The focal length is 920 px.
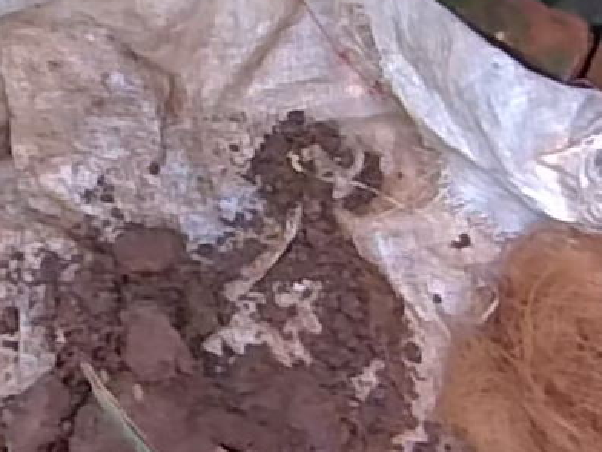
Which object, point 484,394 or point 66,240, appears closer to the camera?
point 484,394

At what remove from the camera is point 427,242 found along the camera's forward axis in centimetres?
72.6

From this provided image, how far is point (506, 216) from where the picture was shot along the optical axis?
2.375 ft

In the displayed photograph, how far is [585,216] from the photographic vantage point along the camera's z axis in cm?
67.7

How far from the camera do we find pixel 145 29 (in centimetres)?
72.0

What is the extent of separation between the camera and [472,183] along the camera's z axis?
73.5 centimetres

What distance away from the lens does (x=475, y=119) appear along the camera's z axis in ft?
2.28

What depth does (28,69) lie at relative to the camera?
0.69m

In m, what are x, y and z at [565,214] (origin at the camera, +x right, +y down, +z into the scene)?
(0.196, -0.009, 0.687)

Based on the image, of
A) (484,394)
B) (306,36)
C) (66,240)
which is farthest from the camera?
(306,36)

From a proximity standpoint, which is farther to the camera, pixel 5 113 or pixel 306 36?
pixel 306 36

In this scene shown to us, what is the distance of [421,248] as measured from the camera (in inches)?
28.50

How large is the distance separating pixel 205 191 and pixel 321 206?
0.10 metres

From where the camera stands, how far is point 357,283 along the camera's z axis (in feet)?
2.33

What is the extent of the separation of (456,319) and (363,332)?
0.07 metres

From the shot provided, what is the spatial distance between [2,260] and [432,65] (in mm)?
380

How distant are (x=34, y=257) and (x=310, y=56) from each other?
0.940 ft

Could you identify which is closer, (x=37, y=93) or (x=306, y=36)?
(x=37, y=93)

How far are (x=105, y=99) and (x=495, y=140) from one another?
30.2 centimetres

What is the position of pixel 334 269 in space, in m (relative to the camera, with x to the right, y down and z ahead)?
(0.025, 0.034, 0.715)

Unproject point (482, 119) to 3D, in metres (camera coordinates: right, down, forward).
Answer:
(0.136, -0.080, 0.691)

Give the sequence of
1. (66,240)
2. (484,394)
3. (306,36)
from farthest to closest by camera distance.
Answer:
1. (306,36)
2. (66,240)
3. (484,394)
